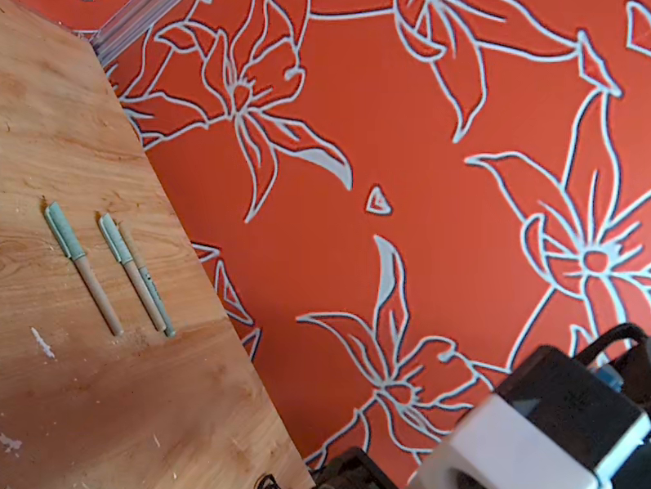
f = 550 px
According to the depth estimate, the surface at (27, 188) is 49 centimetres from the camera.
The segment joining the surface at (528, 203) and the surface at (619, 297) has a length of 16 centimetres.
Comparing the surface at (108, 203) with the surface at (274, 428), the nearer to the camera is the surface at (108, 203).
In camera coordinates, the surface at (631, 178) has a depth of 77 centimetres.
